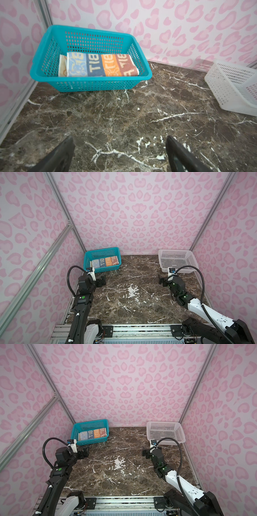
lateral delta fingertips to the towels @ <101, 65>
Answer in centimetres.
6.5 centimetres left
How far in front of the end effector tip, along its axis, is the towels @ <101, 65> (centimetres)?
31.9 centimetres
